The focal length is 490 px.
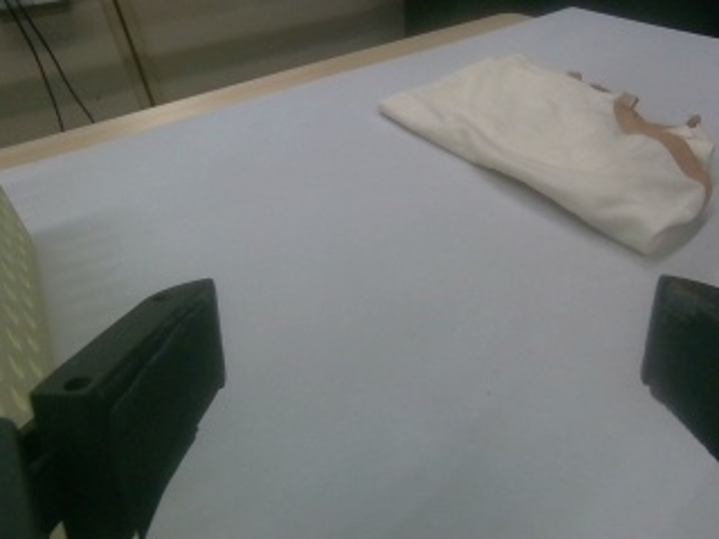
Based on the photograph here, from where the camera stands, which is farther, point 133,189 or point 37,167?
point 37,167

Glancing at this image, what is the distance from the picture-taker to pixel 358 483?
0.534 ft

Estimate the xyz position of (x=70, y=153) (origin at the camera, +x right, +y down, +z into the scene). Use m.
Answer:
(-0.210, -0.084, 0.364)

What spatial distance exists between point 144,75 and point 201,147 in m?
1.205

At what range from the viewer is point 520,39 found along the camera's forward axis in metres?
0.506

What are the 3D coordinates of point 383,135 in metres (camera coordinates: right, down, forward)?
(0.018, -0.098, 0.356)

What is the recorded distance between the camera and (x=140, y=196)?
31.5 cm

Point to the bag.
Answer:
(562, 140)

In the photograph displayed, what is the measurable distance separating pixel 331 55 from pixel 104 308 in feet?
5.382

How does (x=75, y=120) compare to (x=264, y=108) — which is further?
(x=75, y=120)

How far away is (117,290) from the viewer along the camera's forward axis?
247mm

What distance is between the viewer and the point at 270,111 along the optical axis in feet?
1.320

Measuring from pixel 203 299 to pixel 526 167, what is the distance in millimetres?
240

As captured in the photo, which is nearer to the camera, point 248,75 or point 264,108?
point 264,108

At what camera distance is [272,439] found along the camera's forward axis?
178 mm

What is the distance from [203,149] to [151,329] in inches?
12.12

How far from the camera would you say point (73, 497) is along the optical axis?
0.063 metres

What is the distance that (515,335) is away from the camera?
206mm
